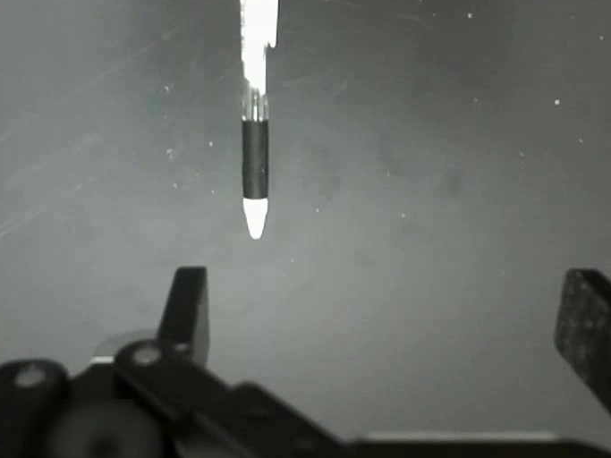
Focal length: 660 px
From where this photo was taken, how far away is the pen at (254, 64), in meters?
Approximately 0.268 m
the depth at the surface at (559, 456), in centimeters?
Approximately 9.6 cm
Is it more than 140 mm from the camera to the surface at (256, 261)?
Yes
